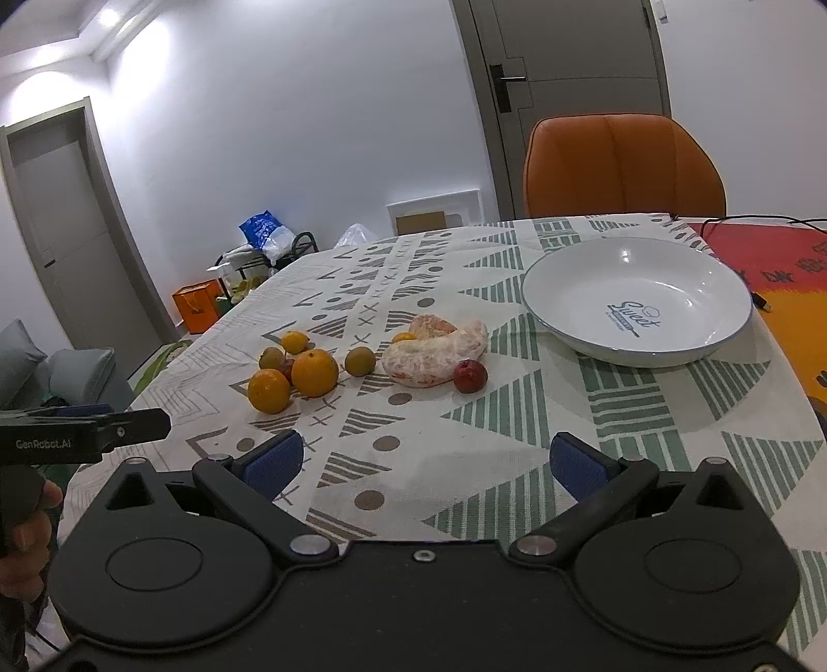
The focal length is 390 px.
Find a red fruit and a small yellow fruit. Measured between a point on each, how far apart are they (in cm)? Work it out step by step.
Red fruit: pixel (471, 376), depth ~ 27.8 cm
Small yellow fruit: pixel (403, 337), depth ~ 33.5 cm
Offset across the image ~ 5.9 cm
Depth offset = 33.5 - 27.8 = 5.7 cm
Total distance = sqrt(offset across the image**2 + depth offset**2) = sqrt(5.9**2 + 5.7**2) = 8.2 cm
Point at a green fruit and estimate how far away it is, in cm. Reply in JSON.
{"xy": [360, 361], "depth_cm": 32.8}
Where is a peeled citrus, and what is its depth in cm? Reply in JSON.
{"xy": [434, 352], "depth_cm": 30.5}
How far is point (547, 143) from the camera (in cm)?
71.1
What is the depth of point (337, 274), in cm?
56.7
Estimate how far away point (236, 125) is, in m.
1.713
